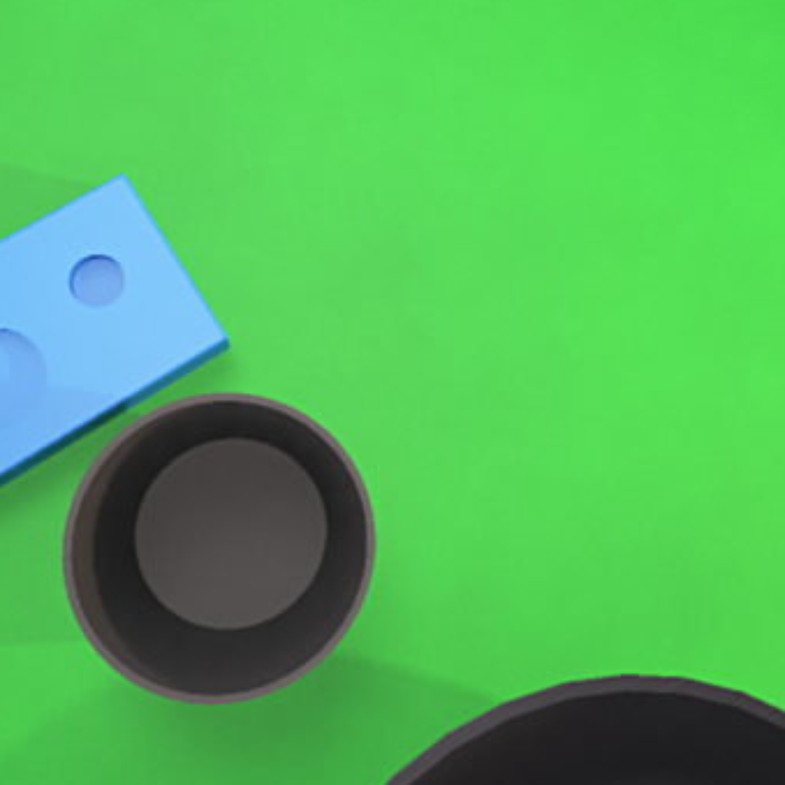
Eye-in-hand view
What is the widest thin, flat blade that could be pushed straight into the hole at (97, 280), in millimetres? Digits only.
11

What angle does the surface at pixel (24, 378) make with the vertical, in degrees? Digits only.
90

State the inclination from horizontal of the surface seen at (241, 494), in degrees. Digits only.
0

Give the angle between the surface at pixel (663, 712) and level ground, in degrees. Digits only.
58

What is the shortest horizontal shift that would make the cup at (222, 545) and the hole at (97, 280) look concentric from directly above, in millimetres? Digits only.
56

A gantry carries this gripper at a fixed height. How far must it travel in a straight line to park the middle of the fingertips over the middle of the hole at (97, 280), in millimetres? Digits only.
71

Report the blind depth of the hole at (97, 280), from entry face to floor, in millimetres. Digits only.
4

